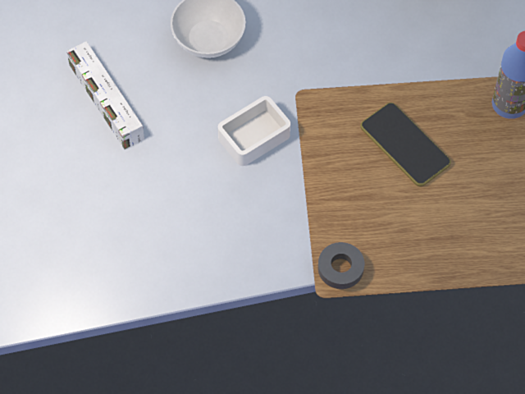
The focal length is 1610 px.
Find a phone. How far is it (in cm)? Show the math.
Position in the image: (405, 144)
Edge pixels: (374, 113), (437, 175)
Size in pixels = √((437 − 374)² + (175 − 113)²) = 88 px
Actual size ≈ 14.8 cm
Distance from the camera = focal length × actual size / size in pixels = 1610 × 14.8 / 88 = 270.8 cm
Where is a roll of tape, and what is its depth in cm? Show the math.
Position in the image: (340, 254)
Edge pixels: (341, 242), (341, 288)
Size in pixels = 288 − 242 = 46 px
Actual size ≈ 7.4 cm
Distance from the camera = focal length × actual size / size in pixels = 1610 × 7.4 / 46 = 259.0 cm
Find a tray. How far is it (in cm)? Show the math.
Position in the image: (253, 130)
Edge pixels: (225, 148), (282, 113)
Size in pixels = √((282 − 225)² + (148 − 113)²) = 67 px
Actual size ≈ 10.6 cm
Distance from the camera = focal length × actual size / size in pixels = 1610 × 10.6 / 67 = 254.7 cm
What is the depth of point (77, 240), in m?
2.488
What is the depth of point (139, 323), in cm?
243.8
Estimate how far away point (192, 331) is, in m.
3.446
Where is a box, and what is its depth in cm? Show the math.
Position in the image: (105, 95)
Edge pixels: (74, 48), (136, 142)
Size in pixels = √((136 − 74)² + (142 − 48)²) = 113 px
Actual size ≈ 19.1 cm
Distance from the camera = focal length × actual size / size in pixels = 1610 × 19.1 / 113 = 272.1 cm
